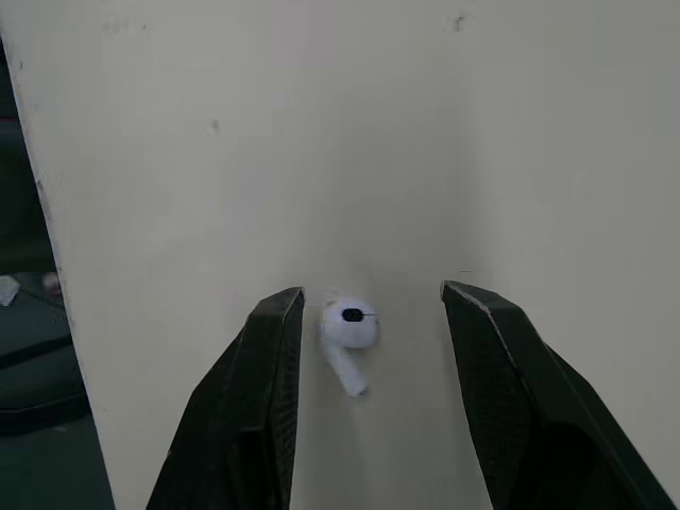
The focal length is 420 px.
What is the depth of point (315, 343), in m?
0.12
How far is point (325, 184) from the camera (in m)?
0.12
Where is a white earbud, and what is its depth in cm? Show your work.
Pixel: (347, 318)
Opposite edges: (343, 386), (352, 297)
Size in the image = sqrt((352 - 343)^2 + (386 - 297)^2) = 89 px
Real size ≈ 2.5 cm
Distance = focal length * real size / size in the image = 420 * 2.5 / 89 = 11.8 cm
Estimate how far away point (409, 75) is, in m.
0.12
